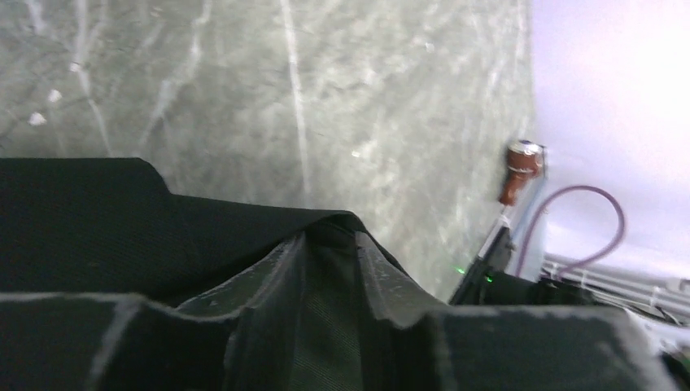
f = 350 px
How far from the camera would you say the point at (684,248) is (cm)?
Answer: Maybe 56.2 cm.
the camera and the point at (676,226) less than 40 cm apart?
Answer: nope
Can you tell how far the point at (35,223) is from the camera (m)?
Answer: Estimated at 0.112 m.
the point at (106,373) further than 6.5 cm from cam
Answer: nope
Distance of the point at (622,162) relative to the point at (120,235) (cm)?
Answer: Estimated: 66.3 cm.
